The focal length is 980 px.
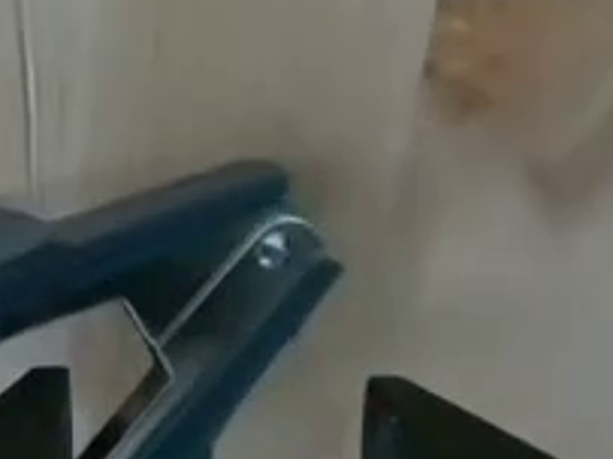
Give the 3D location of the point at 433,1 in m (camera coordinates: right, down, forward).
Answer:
(0.016, -0.030, 0.134)

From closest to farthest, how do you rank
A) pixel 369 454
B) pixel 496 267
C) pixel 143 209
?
pixel 369 454 → pixel 143 209 → pixel 496 267

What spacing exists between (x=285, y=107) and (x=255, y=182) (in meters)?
0.011

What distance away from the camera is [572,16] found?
138mm

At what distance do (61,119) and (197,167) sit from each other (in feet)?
0.066

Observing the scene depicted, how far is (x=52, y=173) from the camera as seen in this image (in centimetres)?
13.3

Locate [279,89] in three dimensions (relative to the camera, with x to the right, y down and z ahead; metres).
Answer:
(-0.004, -0.019, 0.134)

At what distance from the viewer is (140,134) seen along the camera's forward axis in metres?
0.133

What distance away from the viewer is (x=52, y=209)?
13.5 cm

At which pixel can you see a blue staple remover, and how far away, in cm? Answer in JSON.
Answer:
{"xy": [209, 400], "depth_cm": 13.4}

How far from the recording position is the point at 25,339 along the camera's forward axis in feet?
0.463

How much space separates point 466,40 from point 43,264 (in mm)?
64

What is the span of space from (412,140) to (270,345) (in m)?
0.035

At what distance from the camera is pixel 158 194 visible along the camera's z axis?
0.132 metres

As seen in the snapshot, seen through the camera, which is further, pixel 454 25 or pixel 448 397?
pixel 448 397

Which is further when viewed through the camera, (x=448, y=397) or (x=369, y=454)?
(x=448, y=397)

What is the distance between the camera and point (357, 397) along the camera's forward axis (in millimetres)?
155

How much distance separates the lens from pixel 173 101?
0.434 feet
